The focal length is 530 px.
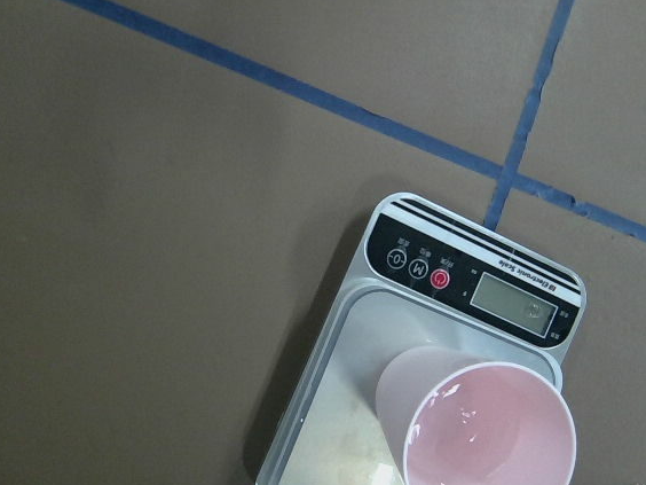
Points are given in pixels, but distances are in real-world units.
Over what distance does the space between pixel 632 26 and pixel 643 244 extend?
14.3 centimetres

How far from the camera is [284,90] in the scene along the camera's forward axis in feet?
1.055

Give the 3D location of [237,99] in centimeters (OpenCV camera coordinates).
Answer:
(-5.1, -8.5, 31.9)

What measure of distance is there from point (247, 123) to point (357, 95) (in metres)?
0.069

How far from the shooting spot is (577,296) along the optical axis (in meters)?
0.343

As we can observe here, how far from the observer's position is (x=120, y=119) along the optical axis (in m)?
0.310

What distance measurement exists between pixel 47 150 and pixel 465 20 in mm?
262

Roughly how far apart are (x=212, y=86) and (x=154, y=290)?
12.5 cm

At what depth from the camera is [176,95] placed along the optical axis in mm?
314

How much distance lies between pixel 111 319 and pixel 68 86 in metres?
0.136

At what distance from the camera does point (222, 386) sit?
0.320m

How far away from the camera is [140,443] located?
12.33 inches

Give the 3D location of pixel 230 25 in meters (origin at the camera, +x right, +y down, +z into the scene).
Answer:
(-0.054, -0.128, 0.318)

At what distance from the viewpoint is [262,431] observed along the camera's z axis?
1.065 ft

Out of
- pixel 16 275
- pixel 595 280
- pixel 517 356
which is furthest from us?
pixel 595 280

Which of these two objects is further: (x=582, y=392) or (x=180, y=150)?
(x=582, y=392)

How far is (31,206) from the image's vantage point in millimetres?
305

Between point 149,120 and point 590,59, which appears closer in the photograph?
point 149,120

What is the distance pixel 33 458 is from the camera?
11.97 inches

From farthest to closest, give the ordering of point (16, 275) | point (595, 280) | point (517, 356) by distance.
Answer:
point (595, 280) > point (517, 356) > point (16, 275)

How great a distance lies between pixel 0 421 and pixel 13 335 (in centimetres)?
5.0

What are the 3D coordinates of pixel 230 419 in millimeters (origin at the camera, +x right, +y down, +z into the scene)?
(-56, 107, 321)

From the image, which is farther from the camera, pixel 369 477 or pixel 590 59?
pixel 590 59
